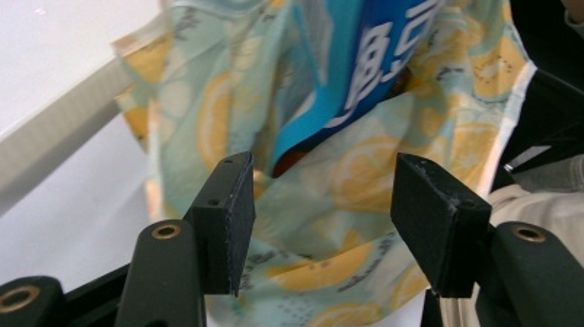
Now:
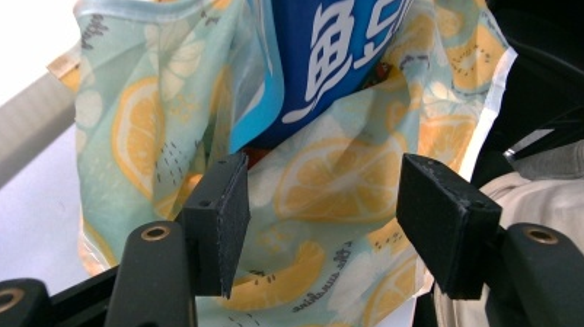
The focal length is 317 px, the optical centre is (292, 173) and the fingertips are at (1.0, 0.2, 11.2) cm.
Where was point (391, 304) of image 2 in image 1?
[414, 289]
